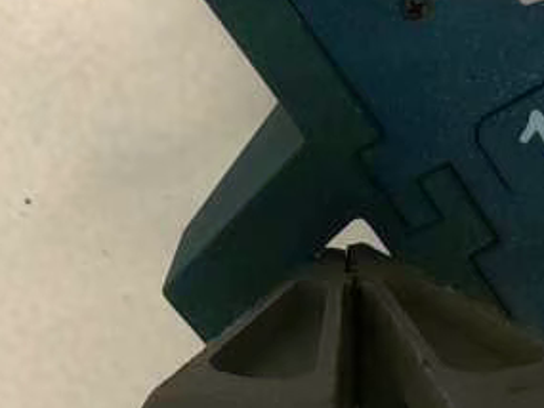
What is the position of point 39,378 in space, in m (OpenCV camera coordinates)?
(-0.072, 0.054, 0.265)

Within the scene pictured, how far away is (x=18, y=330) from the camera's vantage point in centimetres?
25.6

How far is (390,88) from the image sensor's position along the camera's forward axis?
0.126m

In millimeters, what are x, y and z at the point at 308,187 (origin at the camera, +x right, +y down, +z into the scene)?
(6, -3, 135)

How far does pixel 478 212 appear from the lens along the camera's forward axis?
0.436 feet

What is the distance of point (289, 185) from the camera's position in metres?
0.135

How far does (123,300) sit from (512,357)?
17.0 centimetres

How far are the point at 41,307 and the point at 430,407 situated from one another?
0.597 ft

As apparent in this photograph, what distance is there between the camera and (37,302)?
250mm

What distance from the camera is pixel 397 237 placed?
13.6 centimetres

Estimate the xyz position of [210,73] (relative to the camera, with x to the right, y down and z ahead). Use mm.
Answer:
(-15, -34, 210)

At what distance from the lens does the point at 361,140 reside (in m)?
0.129

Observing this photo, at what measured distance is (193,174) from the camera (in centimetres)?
22.4

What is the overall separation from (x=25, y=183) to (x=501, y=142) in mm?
145

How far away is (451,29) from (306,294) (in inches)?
1.75

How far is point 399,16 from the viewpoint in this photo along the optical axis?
121 mm
